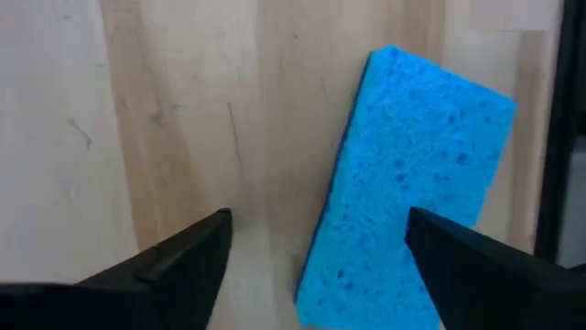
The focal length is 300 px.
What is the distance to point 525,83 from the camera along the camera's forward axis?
134 millimetres

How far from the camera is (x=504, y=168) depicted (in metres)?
0.140

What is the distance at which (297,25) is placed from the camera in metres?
0.101

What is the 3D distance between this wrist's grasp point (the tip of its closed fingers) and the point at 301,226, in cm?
1.0

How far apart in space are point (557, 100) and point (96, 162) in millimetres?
197

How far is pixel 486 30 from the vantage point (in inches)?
4.84

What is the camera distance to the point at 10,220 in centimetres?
8.7

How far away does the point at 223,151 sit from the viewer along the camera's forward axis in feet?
0.332

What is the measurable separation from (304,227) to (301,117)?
1.66 inches

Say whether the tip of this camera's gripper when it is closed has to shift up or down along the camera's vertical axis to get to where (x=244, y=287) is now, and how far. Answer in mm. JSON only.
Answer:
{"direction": "down", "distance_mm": 26}

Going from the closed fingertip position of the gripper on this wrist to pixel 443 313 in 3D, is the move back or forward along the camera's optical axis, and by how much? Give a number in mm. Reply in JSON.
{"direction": "back", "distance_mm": 23}

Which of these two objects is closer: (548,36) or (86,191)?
(86,191)

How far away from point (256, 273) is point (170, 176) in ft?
0.159

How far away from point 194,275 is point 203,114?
50mm

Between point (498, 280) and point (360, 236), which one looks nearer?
point (498, 280)

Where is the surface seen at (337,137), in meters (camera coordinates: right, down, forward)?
(0.016, -0.012, 0.112)

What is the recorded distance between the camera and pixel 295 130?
0.107 metres

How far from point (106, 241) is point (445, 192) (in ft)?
0.394

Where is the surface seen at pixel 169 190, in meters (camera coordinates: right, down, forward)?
(-0.042, 0.007, 0.098)

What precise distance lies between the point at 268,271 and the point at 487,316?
0.072 metres

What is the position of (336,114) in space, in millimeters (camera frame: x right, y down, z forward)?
(15, -20, 111)

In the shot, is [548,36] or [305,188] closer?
[305,188]

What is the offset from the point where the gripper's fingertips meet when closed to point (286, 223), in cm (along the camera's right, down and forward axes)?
(-1.4, 0.2, 0.3)

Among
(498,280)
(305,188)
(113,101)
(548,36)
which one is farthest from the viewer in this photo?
(548,36)

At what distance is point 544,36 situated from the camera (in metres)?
0.132

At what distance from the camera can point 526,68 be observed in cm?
13.3

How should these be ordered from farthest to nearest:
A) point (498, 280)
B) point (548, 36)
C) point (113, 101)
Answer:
1. point (548, 36)
2. point (113, 101)
3. point (498, 280)
